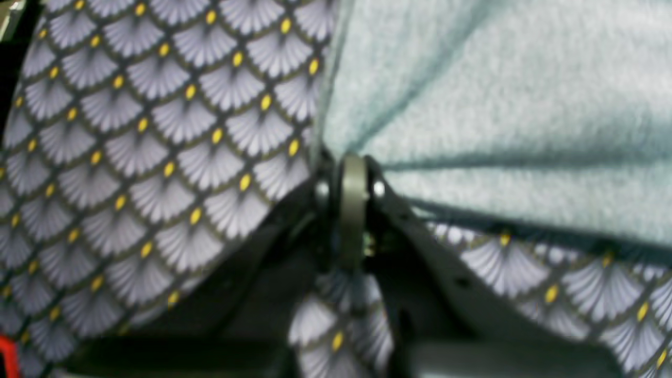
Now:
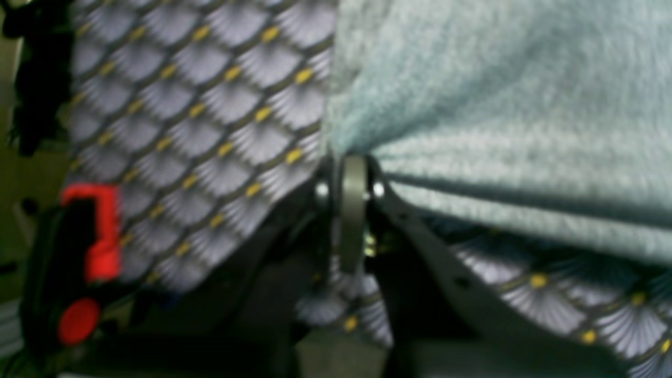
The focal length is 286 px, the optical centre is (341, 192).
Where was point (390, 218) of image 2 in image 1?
on the gripper
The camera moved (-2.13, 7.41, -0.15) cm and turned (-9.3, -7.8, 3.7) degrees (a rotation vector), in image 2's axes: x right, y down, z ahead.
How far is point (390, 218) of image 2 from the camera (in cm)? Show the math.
Same point in image 1: it moves with the camera, so can't triangulate
Estimated depth ≈ 8.6 cm
